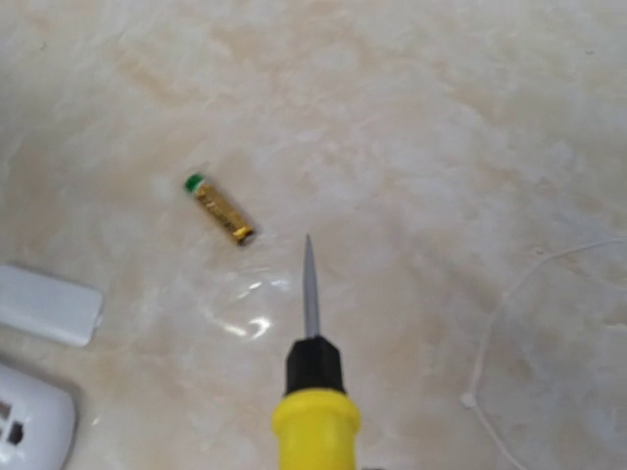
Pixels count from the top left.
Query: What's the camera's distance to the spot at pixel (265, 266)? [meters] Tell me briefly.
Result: Maybe 0.235 m.
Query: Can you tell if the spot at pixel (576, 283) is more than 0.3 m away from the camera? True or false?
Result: False.
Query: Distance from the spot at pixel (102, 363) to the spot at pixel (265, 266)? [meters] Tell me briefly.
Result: 0.089 m or so.
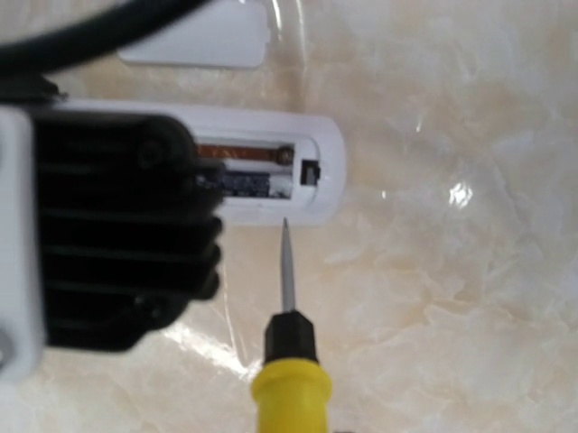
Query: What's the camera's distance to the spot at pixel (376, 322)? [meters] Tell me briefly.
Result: Maybe 0.210 m.
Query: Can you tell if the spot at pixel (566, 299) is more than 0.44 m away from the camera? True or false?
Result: False.
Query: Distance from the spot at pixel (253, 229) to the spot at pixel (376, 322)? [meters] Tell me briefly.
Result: 0.073 m or so.
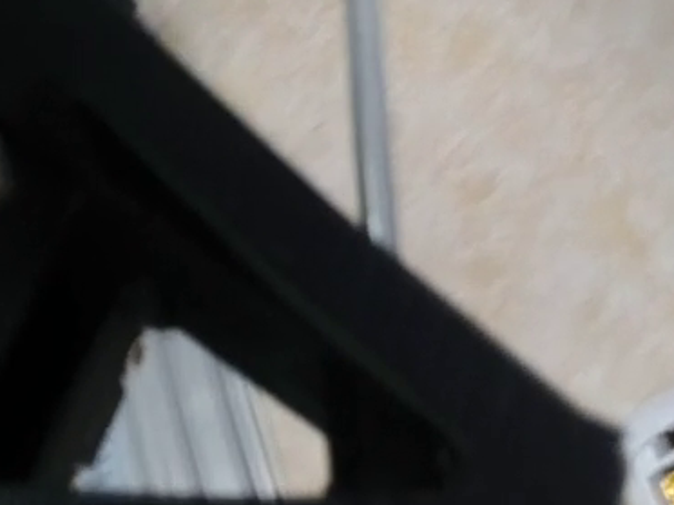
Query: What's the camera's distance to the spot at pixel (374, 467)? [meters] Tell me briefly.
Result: Maybe 0.081 m.
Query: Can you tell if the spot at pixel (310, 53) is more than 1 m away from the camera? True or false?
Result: False.
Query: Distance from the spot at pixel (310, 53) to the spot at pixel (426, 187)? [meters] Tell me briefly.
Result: 0.118 m or so.
